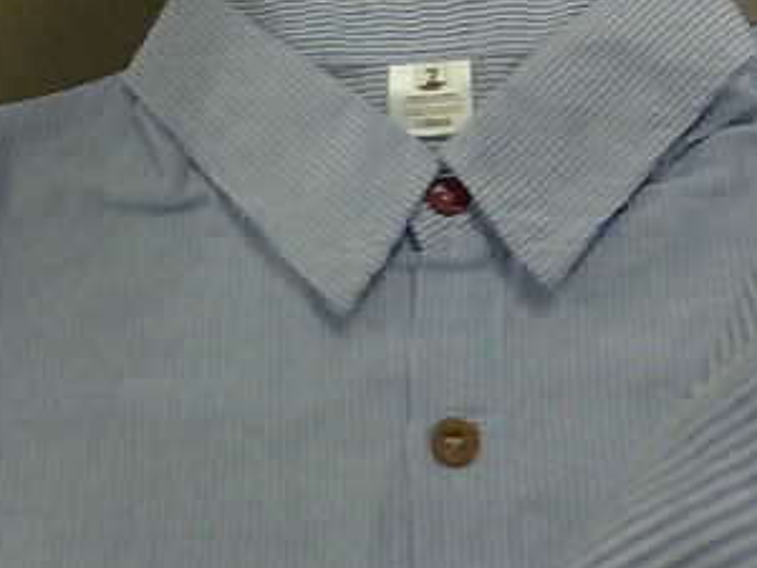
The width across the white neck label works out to 2.6 cm.
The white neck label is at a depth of 35.6 cm.
